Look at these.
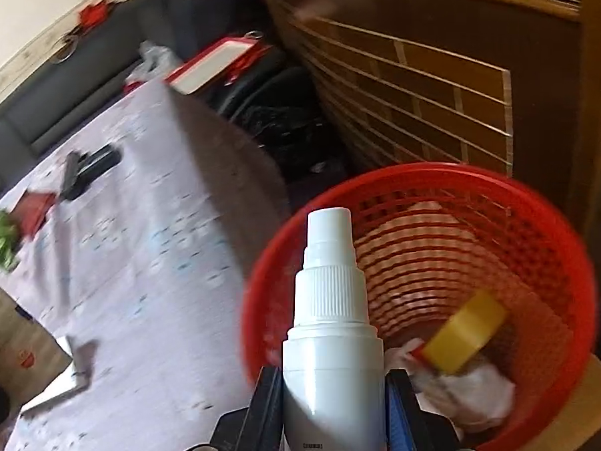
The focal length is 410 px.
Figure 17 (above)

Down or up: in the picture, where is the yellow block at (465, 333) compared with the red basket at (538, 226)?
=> down
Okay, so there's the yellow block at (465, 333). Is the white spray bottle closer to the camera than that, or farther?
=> closer
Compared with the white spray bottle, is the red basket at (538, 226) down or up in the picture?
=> up
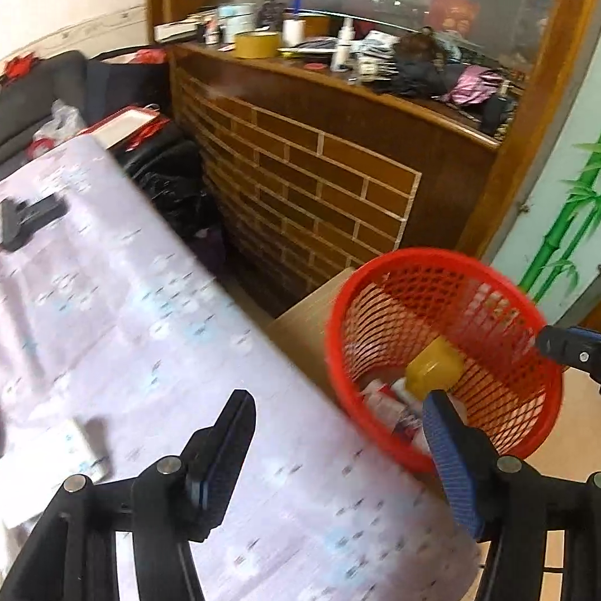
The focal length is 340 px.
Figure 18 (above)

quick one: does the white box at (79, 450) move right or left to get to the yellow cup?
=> right
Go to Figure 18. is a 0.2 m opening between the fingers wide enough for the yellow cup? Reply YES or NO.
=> YES
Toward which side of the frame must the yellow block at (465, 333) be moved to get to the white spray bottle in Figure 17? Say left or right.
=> left
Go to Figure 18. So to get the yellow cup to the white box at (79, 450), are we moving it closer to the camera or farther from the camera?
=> closer
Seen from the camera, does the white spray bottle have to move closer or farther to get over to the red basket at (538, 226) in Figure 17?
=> farther
